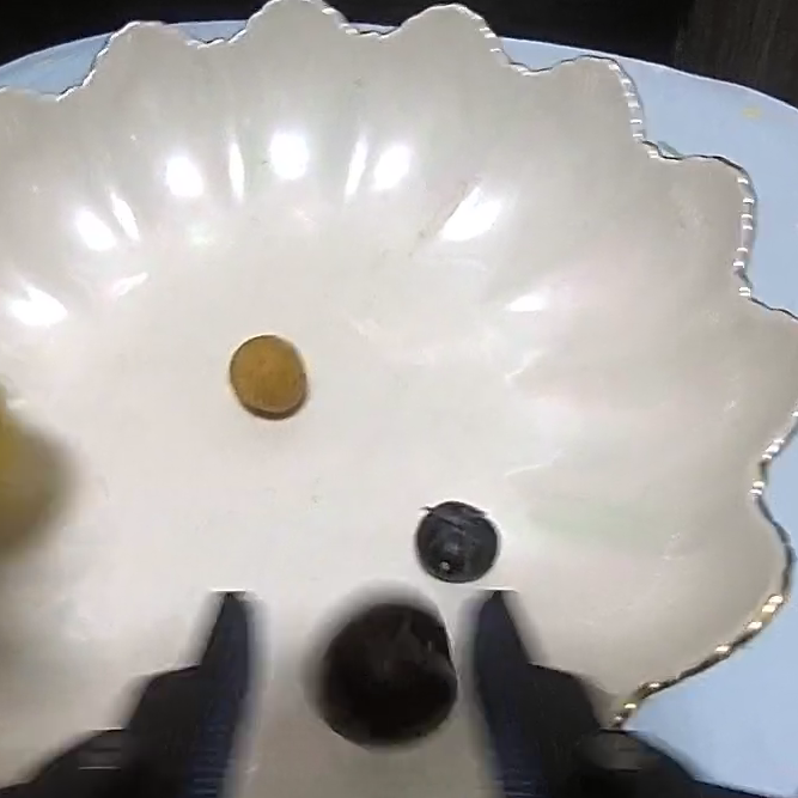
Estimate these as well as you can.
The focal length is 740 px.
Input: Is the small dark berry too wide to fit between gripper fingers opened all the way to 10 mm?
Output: yes
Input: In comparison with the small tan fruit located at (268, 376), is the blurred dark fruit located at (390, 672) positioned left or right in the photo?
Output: right
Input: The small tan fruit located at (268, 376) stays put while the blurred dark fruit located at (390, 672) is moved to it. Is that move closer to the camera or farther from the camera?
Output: farther
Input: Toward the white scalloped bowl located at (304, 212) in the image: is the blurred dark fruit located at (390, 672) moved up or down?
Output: up
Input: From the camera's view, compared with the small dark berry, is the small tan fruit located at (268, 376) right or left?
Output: left
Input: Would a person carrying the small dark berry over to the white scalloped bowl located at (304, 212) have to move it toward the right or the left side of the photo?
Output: left
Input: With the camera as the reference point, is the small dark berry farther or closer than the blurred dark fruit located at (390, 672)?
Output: farther
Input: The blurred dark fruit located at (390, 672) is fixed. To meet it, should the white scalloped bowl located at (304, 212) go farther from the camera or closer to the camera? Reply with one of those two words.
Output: closer
